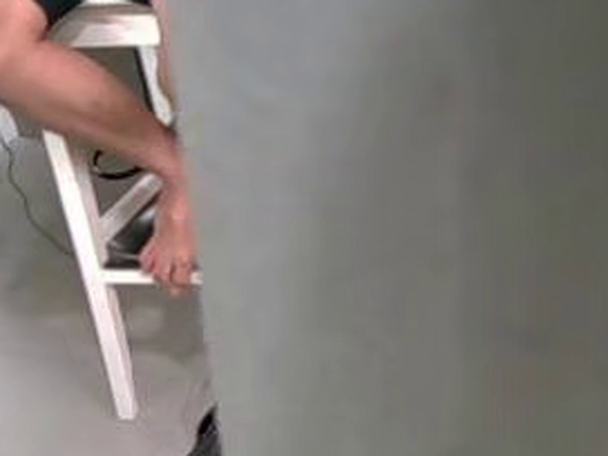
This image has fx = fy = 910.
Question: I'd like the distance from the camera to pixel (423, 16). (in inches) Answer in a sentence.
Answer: The scene depth at pixel (423, 16) is 1.7 inches.

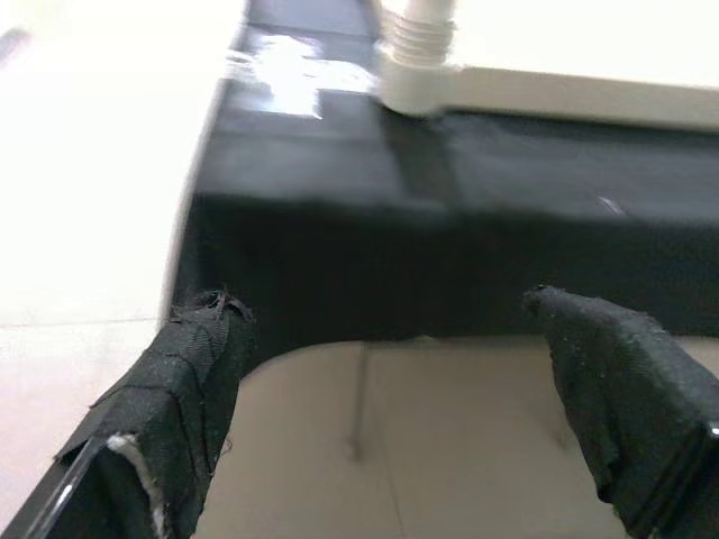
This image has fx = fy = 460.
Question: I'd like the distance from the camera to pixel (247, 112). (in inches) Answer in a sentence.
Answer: The scene depth at pixel (247, 112) is 13.2 inches.

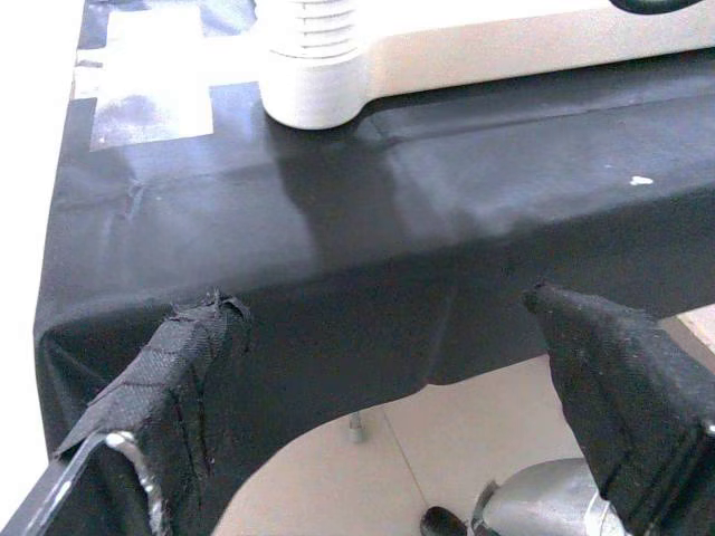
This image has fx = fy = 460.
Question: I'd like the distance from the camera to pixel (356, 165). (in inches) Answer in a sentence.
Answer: The scene depth at pixel (356, 165) is 8.6 inches.

